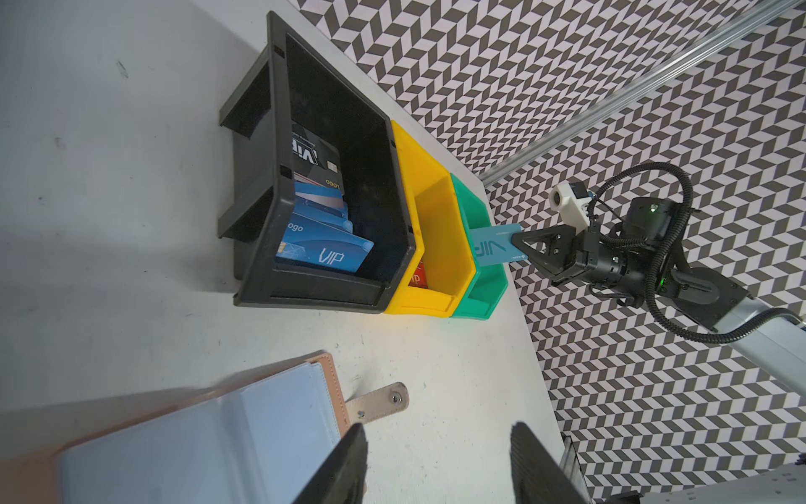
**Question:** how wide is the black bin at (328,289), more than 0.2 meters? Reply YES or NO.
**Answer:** NO

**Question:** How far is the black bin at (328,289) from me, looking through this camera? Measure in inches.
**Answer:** 8.3 inches

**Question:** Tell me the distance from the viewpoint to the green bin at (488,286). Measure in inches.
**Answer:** 18.4 inches

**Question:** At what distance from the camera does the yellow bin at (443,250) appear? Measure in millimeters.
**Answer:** 373 millimeters

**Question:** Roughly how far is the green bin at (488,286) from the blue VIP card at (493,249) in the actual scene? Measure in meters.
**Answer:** 0.073 meters

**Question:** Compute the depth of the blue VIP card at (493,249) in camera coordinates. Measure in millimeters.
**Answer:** 417 millimeters

